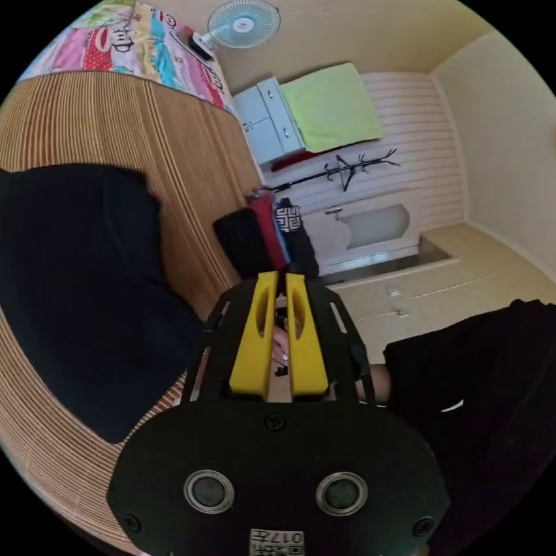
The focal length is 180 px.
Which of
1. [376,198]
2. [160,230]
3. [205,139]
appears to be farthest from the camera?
[376,198]

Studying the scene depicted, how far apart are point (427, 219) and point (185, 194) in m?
2.948

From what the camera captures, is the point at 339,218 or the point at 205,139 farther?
the point at 339,218

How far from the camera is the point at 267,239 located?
571mm

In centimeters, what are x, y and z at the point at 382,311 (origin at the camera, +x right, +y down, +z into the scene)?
(84.7, 27.3, 132.7)

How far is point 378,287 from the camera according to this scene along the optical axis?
1.577 m

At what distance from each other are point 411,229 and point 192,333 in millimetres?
2814

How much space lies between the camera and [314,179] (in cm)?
203.8

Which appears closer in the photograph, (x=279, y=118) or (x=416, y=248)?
(x=279, y=118)

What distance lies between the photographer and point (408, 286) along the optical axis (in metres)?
1.404

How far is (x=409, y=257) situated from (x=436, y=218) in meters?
0.731

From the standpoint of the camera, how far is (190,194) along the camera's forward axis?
461mm

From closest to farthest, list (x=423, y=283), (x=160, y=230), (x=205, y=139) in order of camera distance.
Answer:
(x=160, y=230)
(x=205, y=139)
(x=423, y=283)

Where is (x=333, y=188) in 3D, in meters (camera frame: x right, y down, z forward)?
(0.687, -1.118, 2.063)

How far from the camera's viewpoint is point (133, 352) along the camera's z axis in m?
0.247

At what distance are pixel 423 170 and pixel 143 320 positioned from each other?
9.949ft

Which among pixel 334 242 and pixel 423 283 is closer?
pixel 423 283

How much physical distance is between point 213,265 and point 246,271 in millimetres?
126

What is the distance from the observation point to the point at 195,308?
420 mm

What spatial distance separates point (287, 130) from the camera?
1496 mm

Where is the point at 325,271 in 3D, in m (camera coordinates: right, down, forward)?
(0.726, -0.104, 2.722)

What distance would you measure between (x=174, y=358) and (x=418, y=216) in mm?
2905

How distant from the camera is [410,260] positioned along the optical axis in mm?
2281
